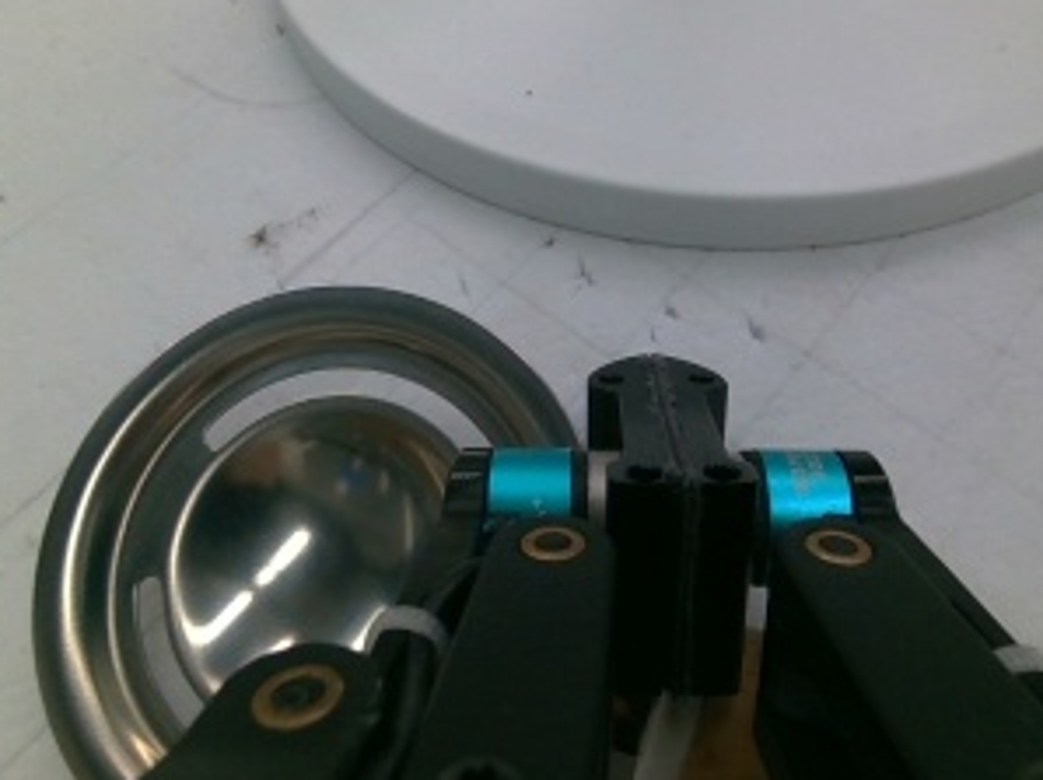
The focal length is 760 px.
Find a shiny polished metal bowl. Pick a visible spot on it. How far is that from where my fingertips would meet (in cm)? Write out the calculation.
Where the fingertips would meet: pixel (642, 438), depth ~ 11.4 cm
Shiny polished metal bowl: pixel (246, 529), depth ~ 9.5 cm
Ahead = object depth - fingertip depth = 9.5 - 11.4 = -1.9 cm
Right of the fingertips ~ -5.1 cm
Down from the fingertips ~ 1.0 cm
Straight-line distance = sqrt(ahead**2 + right**2 + down**2) = sqrt((-1.9)**2 + (-5.1)**2 + 1.0**2) = 5.5 cm
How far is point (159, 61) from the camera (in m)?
0.163
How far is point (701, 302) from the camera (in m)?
0.126
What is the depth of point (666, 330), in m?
0.123
